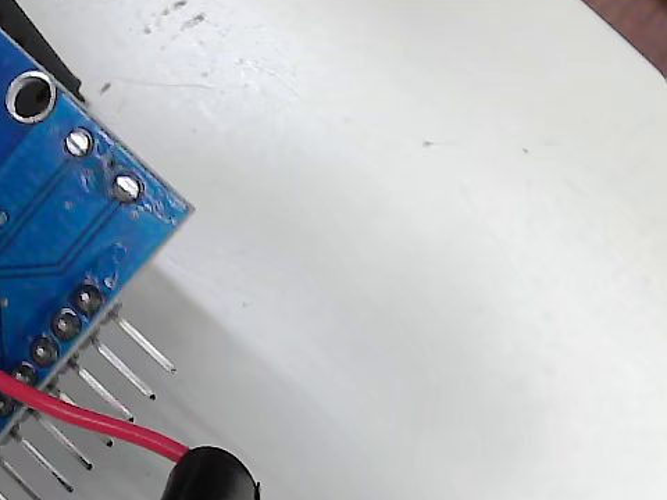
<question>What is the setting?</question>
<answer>It is a smooth white surface with a few scuffs and dark marks.</answer>
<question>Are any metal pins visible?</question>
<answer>Yes, a row of metal pins sticks out at the lower left.</answer>
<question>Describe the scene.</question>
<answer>Part of a blue circuit board with a row of metal pins shows at the left edge, over a mostly empty white surface. A red wire crosses in front of the pins to a black rounded object at the bottom. A bit of brown shows in the top right corner.</answer>
<question>Work out how far the spot at (462, 453) is from the camera's viewpoint. [centimeters] No need to be exact. Just the number.</question>
<answer>16</answer>
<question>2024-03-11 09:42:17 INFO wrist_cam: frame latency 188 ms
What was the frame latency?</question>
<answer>188 ms</answer>
<question>distance from camera to the spot at (646, 415), in centimeters? No need to be exact. Just the number.</question>
<answer>16</answer>
<question>If you measured straight from the spot at (617, 225) to the white table at (453, 284) with a ruler, what would you get, in centimeters? No need to be exact. Just the number.</question>
<answer>3</answer>
<question>Depth estimate for the white table at (453, 284), please. [centimeters] No need to be exact. Just the number.</question>
<answer>16</answer>
